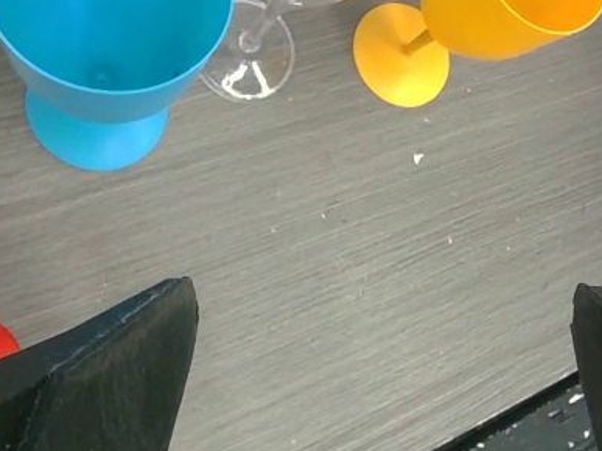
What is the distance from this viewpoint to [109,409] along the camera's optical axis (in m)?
0.11

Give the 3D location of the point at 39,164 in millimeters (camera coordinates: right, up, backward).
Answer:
(-141, 34, -389)

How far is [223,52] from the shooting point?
42.6 cm

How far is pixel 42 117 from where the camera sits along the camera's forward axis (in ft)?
1.27

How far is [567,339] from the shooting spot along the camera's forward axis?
0.49 metres

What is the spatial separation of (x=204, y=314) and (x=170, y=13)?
0.585 feet

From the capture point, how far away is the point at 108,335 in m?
0.11

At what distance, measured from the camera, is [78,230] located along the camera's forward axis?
1.286 feet

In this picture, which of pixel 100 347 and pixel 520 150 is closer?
pixel 100 347

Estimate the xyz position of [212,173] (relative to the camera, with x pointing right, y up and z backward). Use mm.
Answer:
(-52, 32, -417)

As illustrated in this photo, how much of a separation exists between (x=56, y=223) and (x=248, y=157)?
11.4 centimetres

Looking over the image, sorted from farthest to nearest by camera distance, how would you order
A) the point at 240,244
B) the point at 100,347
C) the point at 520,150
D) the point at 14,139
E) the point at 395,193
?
1. the point at 520,150
2. the point at 395,193
3. the point at 240,244
4. the point at 14,139
5. the point at 100,347

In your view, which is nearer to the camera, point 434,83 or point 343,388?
point 343,388

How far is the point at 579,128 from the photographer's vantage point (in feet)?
1.68

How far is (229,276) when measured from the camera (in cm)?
41.5

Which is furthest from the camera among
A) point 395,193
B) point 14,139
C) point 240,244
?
point 395,193

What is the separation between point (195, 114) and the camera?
1.370 ft

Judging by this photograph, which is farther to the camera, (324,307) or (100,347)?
(324,307)

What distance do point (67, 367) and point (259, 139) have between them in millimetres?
338

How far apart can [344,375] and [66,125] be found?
0.728 ft

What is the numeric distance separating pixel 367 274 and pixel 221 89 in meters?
0.15

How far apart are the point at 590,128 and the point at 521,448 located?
25.5cm

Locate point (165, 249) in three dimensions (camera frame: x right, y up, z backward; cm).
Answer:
(-7.7, -1.4, -40.5)
